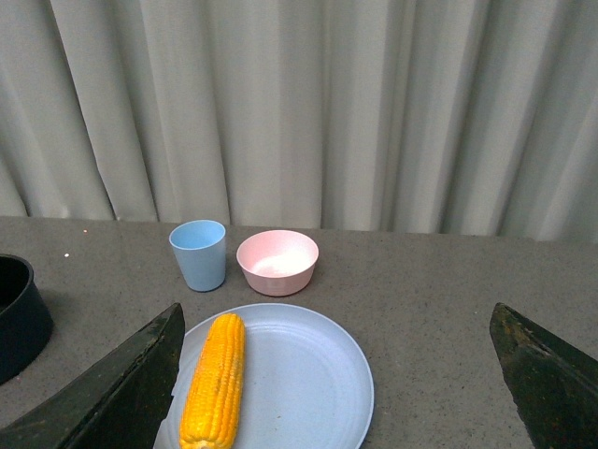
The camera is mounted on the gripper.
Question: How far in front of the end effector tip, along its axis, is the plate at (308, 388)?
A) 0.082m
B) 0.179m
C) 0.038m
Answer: B) 0.179m

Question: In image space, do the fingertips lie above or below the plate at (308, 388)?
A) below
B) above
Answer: B) above

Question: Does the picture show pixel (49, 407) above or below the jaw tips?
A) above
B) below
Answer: B) below

